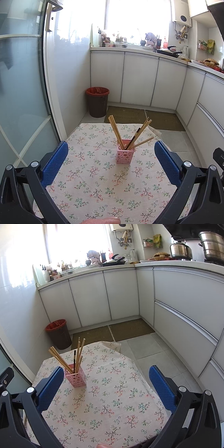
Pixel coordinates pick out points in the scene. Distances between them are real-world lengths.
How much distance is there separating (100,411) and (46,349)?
0.952 metres

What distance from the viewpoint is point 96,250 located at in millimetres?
1338

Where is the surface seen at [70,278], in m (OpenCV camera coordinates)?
(-0.463, -0.651, 1.007)

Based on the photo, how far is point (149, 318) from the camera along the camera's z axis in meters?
1.182

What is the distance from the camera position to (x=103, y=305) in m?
1.271

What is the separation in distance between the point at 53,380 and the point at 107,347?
2.173 feet

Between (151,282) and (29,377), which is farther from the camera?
(151,282)

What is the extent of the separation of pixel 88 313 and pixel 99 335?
1.033ft

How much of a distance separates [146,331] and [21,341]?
4.223 feet

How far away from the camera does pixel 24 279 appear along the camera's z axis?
0.659 metres

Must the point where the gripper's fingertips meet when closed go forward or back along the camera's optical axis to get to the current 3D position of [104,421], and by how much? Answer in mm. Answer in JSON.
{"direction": "forward", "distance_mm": 184}

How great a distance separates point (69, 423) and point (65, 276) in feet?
4.167

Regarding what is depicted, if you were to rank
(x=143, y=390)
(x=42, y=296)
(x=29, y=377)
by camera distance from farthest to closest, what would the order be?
(x=42, y=296) > (x=29, y=377) > (x=143, y=390)

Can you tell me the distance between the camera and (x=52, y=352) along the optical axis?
429mm

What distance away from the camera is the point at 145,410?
328mm

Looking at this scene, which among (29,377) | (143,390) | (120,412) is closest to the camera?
(120,412)

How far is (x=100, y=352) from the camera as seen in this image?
653mm

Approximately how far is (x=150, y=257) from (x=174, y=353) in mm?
1376

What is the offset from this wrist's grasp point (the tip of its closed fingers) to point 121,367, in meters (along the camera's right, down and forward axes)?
(0.054, 0.125, 0.410)

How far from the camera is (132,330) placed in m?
1.281

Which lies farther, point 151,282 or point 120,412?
point 151,282

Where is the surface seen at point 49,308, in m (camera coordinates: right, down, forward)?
(-0.773, -0.348, 1.127)

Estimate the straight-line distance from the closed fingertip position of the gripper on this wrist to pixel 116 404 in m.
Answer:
0.344

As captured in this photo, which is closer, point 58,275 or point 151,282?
point 151,282

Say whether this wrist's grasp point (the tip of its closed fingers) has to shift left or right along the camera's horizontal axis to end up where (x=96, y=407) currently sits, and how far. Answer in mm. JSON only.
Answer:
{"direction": "left", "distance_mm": 53}

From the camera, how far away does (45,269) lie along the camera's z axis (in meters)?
1.141

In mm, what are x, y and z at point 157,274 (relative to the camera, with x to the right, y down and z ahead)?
(401, -527, 744)
